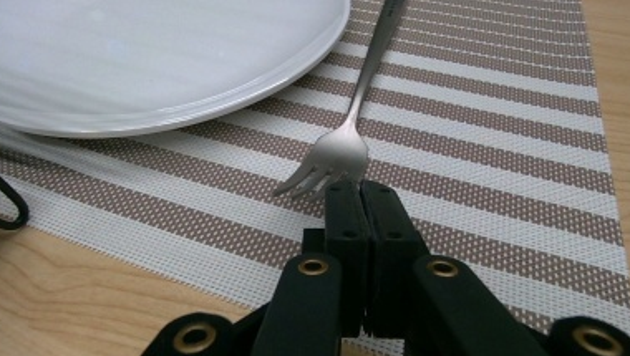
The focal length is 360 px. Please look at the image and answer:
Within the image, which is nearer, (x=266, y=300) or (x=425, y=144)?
(x=266, y=300)

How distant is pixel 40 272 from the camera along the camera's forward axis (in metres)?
0.123

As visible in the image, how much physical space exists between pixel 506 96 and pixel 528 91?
0.012 m

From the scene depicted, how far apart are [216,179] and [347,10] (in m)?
0.111

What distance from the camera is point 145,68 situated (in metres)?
0.185

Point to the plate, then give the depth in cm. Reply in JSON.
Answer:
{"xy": [143, 43], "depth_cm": 19.9}

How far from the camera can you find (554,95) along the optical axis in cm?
17.0

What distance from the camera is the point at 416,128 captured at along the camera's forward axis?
0.158 meters

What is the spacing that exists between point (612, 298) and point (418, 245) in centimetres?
8.5

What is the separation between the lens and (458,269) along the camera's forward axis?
0.222ft

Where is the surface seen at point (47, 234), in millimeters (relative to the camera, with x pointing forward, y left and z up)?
(132, 96, -20)

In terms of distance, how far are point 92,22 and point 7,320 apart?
17.2 centimetres

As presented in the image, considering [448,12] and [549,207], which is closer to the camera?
[549,207]

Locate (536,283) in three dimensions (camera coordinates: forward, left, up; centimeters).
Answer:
(11.3, -7.2, -3.4)

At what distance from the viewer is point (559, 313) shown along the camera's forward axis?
0.352ft

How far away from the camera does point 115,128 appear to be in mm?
135

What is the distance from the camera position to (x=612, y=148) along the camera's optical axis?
0.148 meters

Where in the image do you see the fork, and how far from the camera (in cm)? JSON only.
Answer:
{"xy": [342, 149], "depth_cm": 14.9}

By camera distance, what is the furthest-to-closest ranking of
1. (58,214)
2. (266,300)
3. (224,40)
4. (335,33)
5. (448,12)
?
(448,12)
(224,40)
(335,33)
(58,214)
(266,300)
